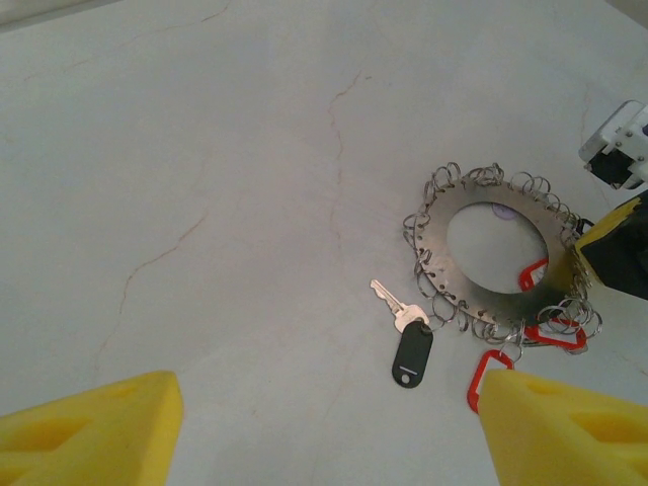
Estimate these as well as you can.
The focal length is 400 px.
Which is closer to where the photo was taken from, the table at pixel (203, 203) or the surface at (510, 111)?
The table at pixel (203, 203)
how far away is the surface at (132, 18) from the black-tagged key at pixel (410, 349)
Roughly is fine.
421 mm
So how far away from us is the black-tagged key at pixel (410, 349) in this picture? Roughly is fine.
283 mm
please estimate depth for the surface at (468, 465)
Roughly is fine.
255 mm
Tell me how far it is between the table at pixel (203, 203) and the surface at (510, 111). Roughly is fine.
328 mm
